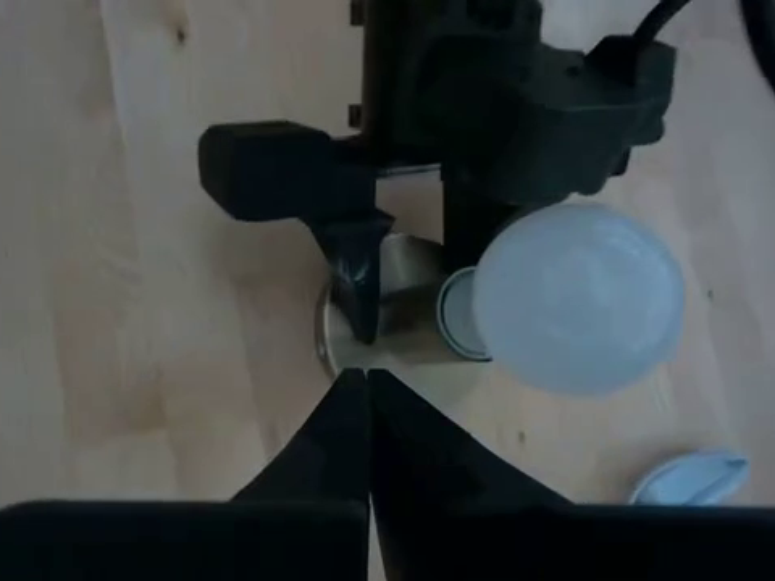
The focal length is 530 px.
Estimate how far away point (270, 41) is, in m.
0.291
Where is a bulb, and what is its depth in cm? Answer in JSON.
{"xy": [577, 299], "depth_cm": 14.6}
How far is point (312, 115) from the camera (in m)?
0.292
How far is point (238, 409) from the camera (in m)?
0.259
